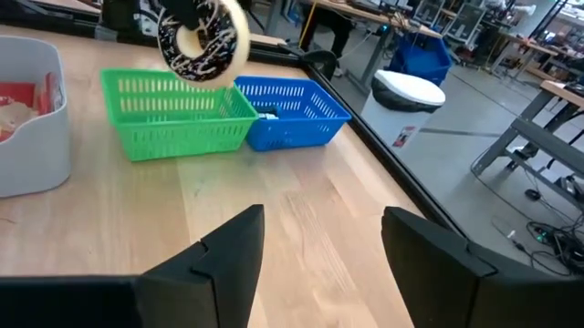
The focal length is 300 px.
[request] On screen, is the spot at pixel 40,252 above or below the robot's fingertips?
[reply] Below
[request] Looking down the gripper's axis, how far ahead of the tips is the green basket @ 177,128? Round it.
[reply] 20 centimetres
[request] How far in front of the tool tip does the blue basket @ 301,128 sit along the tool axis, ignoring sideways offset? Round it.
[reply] 29 centimetres
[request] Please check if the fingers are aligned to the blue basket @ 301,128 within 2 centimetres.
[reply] No
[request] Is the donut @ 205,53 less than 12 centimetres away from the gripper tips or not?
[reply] No
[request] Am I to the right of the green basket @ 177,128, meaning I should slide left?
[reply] Yes
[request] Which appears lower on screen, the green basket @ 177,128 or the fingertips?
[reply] The fingertips
